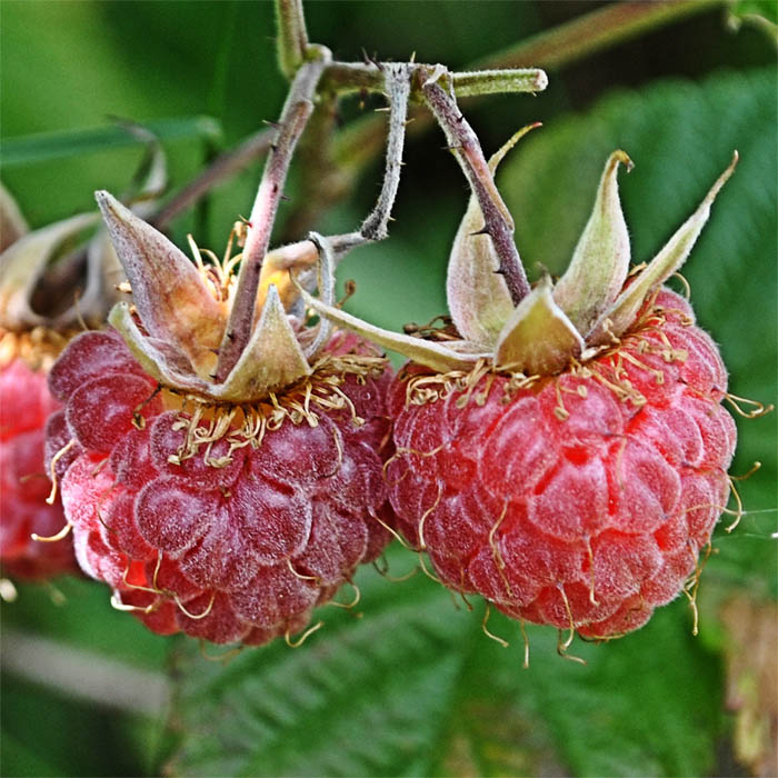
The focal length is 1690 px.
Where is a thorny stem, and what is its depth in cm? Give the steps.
Location: (269, 207)
Edge pixels: (219, 380), (319, 47)
Size in the image = sqrt((319 - 219)^2 + (380 - 47)^2) = 348 px
Real size: about 1.6 cm
Distance = focal length * real size / size in the image = 1690 * 1.6 / 348 = 7.8 cm
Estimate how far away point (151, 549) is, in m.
0.079
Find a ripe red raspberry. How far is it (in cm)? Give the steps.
Location: (559, 421)
Edge pixels: (444, 92), (586, 635)
Size in the image = sqrt((586 - 444)^2 + (635 - 92)^2) = 561 px
Real size: about 2.5 cm
Distance = focal length * real size / size in the image = 1690 * 2.5 / 561 = 7.5 cm
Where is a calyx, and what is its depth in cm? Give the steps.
Location: (545, 305)
Edge pixels: (381, 345), (735, 165)
Size in the image = sqrt((735 - 381)^2 + (345 - 165)^2) = 397 px
Real size: about 1.8 cm
Distance = focal length * real size / size in the image = 1690 * 1.8 / 397 = 7.7 cm
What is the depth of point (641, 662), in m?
0.116
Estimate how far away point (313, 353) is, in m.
0.079
